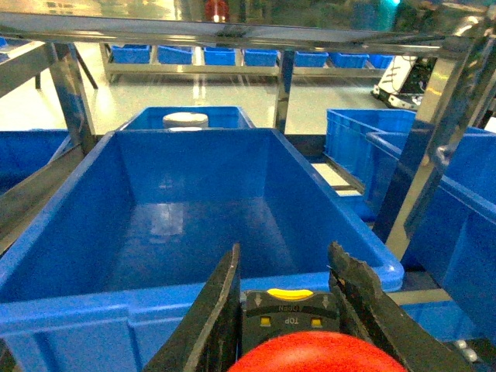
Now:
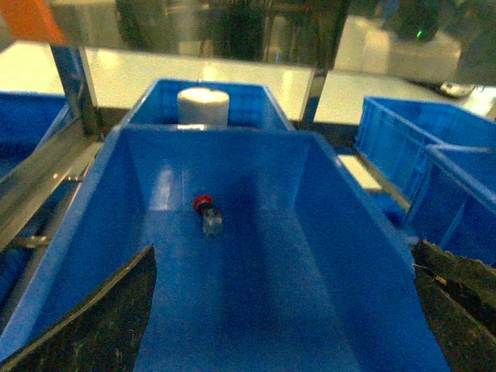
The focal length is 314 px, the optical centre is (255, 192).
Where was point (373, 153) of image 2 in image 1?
[339, 155]
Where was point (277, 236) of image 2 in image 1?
[249, 216]
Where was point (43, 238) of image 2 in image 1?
hidden
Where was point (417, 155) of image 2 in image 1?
[366, 145]
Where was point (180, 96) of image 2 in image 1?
[165, 118]
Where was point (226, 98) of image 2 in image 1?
[205, 118]
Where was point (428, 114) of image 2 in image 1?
[386, 120]
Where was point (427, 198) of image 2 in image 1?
[375, 176]
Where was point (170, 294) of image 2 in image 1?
[156, 258]
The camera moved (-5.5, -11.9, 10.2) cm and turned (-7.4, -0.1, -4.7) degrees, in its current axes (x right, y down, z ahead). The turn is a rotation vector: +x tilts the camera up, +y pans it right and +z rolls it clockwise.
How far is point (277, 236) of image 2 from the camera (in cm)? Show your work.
Match in image 1: (249, 216)
Lens distortion: small
Without the rotation = (249, 216) rotated by (7.4, 0.1, 4.7) degrees = (249, 175)
Shift in y = 175 − 236 = -61 px
Pixels from centre = 175 − 192 = -17 px
Depth = (focal length × move down − pixels from centre × move ahead) / shift = (314 × (-11.9) − (-17) × 10.2) / (-61) = (-3736.6 − (-173.4)) / (-61) = -3563.2 / (-61) = 58.4 cm
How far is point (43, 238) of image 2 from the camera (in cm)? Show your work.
Match in image 1: hidden, so can't triangulate
Depth by eye ≈ 58.7 cm
